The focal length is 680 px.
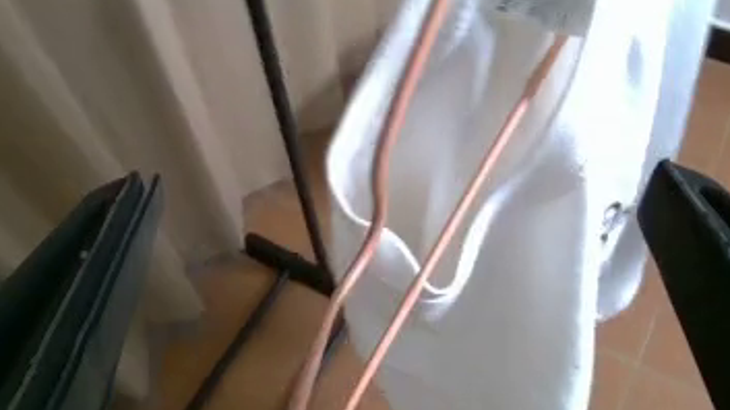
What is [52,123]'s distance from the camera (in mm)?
835

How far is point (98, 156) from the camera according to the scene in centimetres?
92.6

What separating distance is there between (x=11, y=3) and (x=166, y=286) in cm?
61.8

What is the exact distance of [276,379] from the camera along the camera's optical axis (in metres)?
1.257

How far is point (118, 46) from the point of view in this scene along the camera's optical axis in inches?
34.02

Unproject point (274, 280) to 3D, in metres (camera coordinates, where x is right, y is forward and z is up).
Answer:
(-0.187, 1.370, -0.155)

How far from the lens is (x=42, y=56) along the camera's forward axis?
0.777 meters

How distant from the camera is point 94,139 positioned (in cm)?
90.6

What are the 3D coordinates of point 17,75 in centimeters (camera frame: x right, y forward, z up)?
(-39.9, 76.2, 14.8)

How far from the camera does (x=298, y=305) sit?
133.8 centimetres

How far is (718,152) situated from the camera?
4.821ft

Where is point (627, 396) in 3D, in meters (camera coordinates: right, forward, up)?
(0.480, 1.229, -0.351)

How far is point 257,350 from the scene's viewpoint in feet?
4.240

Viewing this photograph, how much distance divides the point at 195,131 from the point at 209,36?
14.9cm
